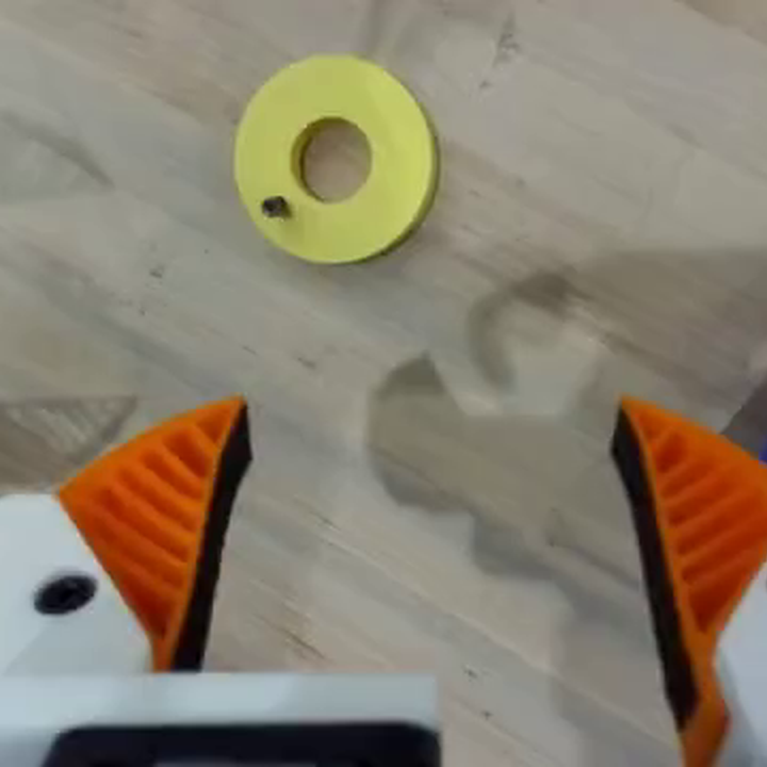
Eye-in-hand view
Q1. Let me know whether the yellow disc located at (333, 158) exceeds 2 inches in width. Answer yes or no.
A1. yes

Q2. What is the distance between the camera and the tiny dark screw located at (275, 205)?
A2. 13.4 inches

